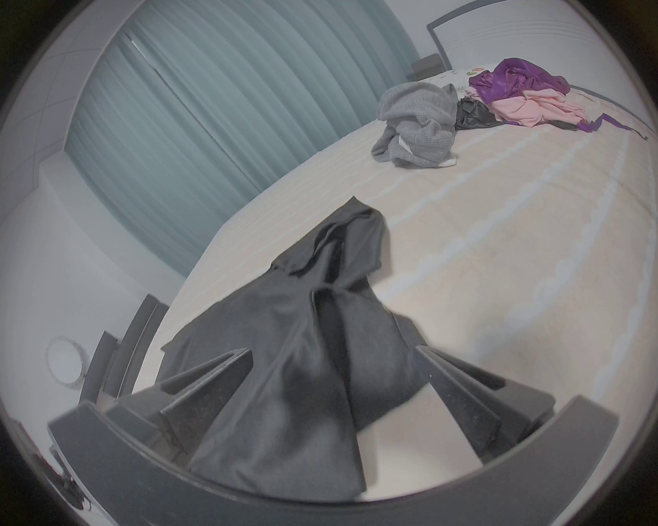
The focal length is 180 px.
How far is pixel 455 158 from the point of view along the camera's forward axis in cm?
20.3

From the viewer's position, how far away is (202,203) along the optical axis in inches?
54.66

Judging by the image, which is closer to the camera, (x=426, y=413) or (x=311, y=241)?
(x=426, y=413)

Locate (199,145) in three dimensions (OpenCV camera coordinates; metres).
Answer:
(-1.031, -0.941, 1.057)

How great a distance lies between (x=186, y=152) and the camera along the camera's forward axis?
106.8 cm

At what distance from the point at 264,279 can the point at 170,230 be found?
82.21 inches

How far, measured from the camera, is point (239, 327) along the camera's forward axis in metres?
0.21

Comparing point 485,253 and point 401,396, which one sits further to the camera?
point 485,253

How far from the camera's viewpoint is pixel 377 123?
0.70 m

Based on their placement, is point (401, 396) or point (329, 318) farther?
point (329, 318)

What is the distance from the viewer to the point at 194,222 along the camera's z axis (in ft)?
4.95

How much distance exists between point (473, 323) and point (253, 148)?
156.2cm

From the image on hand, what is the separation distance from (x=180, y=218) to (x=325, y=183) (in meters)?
1.83

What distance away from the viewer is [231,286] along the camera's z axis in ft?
1.08

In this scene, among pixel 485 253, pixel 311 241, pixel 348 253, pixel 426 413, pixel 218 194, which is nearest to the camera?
pixel 426 413

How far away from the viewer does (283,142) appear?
1156 mm

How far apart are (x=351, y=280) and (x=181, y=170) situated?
1836mm

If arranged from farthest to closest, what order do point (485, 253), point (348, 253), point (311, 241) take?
point (311, 241) → point (348, 253) → point (485, 253)

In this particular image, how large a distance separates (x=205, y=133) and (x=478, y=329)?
1.74 meters

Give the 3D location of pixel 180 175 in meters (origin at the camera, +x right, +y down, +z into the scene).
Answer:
(-1.300, -0.775, 1.180)

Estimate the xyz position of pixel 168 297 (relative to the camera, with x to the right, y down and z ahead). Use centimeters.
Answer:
(-193.8, 40.7, 167.3)

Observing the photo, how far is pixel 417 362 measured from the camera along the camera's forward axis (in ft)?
0.28

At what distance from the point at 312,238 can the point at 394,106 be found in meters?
0.28
